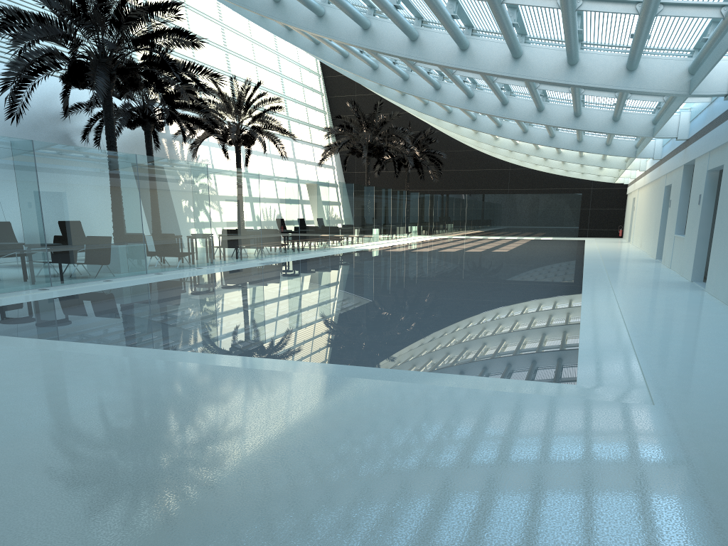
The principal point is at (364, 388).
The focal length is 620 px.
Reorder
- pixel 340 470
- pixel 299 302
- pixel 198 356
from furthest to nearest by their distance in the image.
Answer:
pixel 299 302 > pixel 198 356 > pixel 340 470

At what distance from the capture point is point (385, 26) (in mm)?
11425

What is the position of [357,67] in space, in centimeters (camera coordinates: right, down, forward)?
(-17, -913, 1762)

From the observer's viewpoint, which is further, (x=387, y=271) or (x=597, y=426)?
(x=387, y=271)

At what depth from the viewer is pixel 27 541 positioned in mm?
2682

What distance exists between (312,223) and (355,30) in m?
11.6

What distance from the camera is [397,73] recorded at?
54.1 ft

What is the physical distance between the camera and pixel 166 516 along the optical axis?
114 inches

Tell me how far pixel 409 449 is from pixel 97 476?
176 cm

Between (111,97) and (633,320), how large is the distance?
12.6 m

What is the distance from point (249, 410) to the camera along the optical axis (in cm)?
448

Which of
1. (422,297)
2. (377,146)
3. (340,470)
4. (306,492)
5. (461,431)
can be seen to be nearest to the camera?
(306,492)

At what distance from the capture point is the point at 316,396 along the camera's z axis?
15.9ft

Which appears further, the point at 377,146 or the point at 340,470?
the point at 377,146

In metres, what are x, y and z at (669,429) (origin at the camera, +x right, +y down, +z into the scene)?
(2.03, 0.27, 4.12)

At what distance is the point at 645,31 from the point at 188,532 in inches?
347

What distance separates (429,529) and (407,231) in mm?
34206

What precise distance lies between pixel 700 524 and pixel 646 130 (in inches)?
621

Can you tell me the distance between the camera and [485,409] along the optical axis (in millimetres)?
4529

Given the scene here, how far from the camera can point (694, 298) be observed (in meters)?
10.7

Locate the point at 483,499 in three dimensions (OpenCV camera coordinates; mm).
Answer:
(597, 554, 3091)

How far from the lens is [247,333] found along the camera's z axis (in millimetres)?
7595

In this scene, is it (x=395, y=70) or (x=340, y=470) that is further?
(x=395, y=70)
